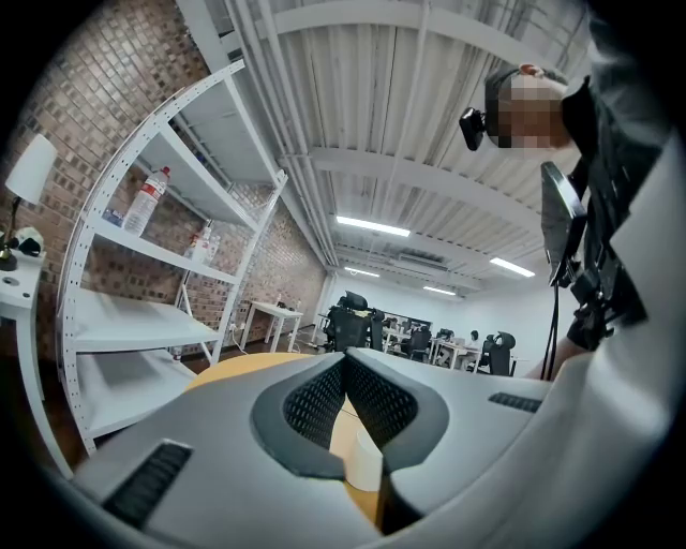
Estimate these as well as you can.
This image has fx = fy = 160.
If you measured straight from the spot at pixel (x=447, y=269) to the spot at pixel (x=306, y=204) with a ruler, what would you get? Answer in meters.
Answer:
About 3.678m.
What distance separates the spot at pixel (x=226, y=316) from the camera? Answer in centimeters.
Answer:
Maybe 96.0cm.
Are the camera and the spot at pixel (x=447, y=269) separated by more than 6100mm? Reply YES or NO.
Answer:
NO
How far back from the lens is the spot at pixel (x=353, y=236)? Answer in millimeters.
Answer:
Somewhere near 3880mm.
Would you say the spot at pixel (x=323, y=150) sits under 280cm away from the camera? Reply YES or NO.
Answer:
YES
